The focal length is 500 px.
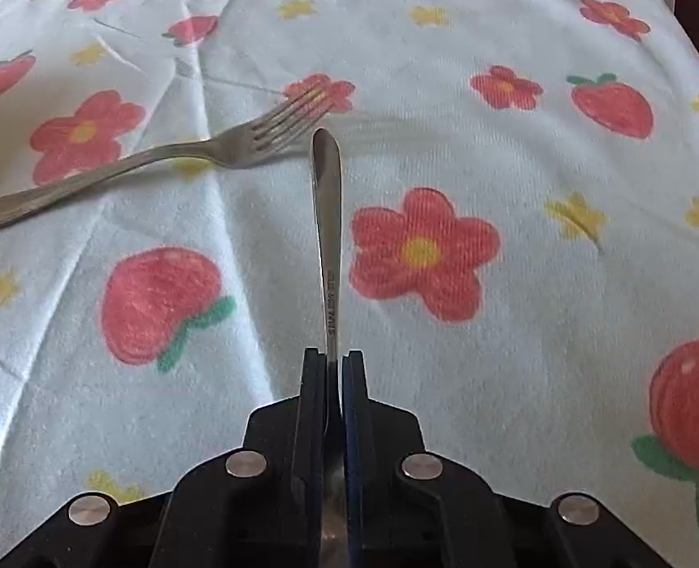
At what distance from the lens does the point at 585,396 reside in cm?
15.2

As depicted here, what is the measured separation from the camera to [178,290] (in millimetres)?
177

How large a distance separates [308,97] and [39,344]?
0.165m

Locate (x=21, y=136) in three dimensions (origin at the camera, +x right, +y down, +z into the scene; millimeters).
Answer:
(-184, -79, 228)

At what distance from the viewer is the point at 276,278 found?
0.586ft

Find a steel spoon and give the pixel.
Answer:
(325, 224)

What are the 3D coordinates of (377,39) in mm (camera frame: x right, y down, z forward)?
(17, -135, 255)

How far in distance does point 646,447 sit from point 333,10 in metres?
0.281

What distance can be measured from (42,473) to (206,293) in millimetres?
90

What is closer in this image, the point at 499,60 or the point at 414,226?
the point at 414,226

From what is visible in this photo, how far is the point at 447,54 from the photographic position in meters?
0.246

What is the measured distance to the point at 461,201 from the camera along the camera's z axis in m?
0.195

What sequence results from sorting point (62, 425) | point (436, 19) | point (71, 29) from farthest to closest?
1. point (71, 29)
2. point (436, 19)
3. point (62, 425)

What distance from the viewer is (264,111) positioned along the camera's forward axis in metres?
0.225

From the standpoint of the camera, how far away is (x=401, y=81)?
234 mm

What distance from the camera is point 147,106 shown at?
0.762 ft

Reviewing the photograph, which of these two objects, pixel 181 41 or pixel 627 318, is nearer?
pixel 627 318

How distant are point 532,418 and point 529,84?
0.172 m
